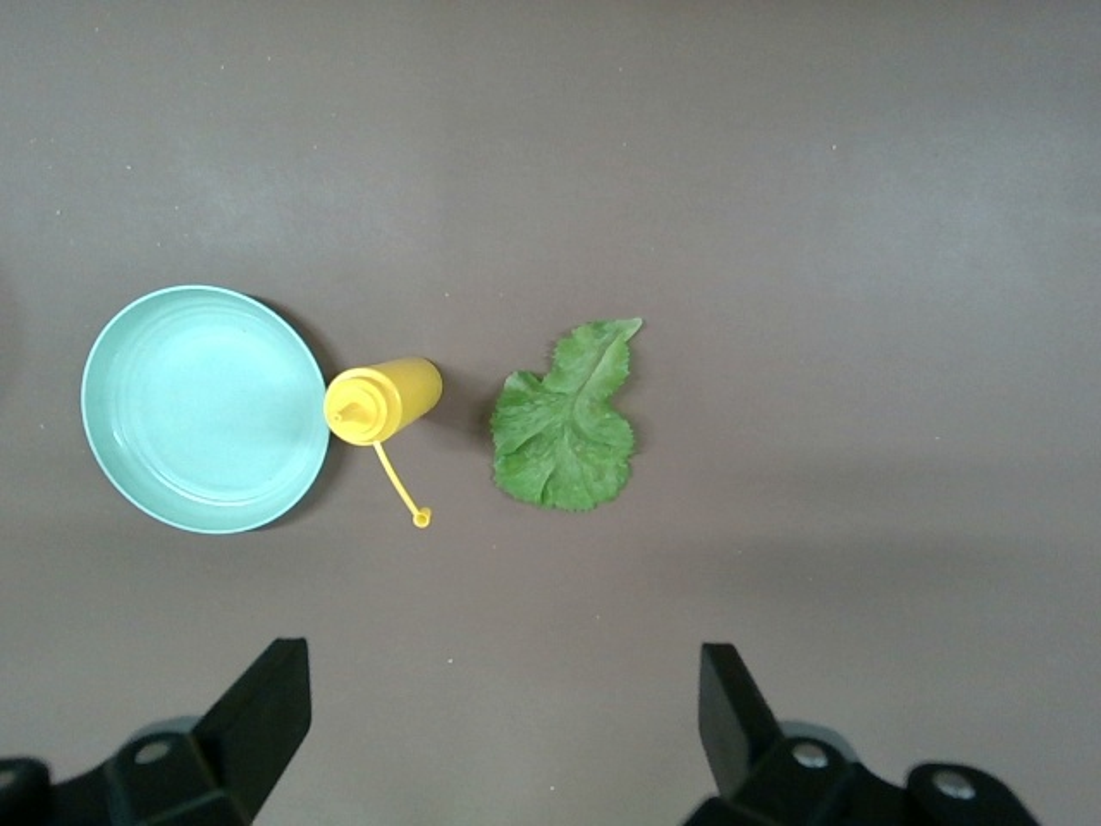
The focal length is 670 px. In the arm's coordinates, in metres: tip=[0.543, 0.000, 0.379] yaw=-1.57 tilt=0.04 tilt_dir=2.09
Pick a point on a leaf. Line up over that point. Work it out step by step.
Leaf: pixel (563, 443)
Where the gripper would land: (551, 428)
Gap right in the picture ≈ 0.010 m
Gap up in the picture ≈ -0.012 m
Picture right, in the arm's axes = (cos(yaw), sin(yaw)) = (cos(-1.57), sin(-1.57)) = (0.001, -1.000)
Picture up, in the arm's axes = (-sin(yaw), cos(yaw)) = (1.000, 0.001)
Move = gap right · picture right + gap up · picture up = 0.010 · (0.001, -1.000) + (-0.012) · (1.000, 0.001) = (-0.012, -0.010) m
Goal = tip + move = (0.543, 0.000) + (-0.012, -0.010) = (0.531, -0.010) m
Length of the move = √((-0.012)² + (-0.010)²) = 0.016 m
Lined up to begin with (within 0.02 m)? 0.016 < 0.02, so yes
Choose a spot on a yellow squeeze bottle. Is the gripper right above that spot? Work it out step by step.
Yellow squeeze bottle: pixel (375, 400)
Where the gripper would land: (551, 428)
Gap right in the picture ≈ -0.098 m
Gap up in the picture ≈ 0.039 m
Picture right, in the arm's axes = (cos(yaw), sin(yaw)) = (cos(-1.57), sin(-1.57)) = (0.001, -1.000)
Picture up, in the arm's axes = (-sin(yaw), cos(yaw)) = (1.000, 0.001)
Move = gap right · picture right + gap up · picture up = -0.098 · (0.001, -1.000) + 0.039 · (1.000, 0.001) = (0.039, 0.098) m
Goal = tip + move = (0.543, 0.000) + (0.039, 0.098) = (0.582, 0.098) m
Length of the move = √(0.039² + 0.098²) = 0.105 m
Lined up (within 0.02 m)? 0.105 ≥ 0.02, so no
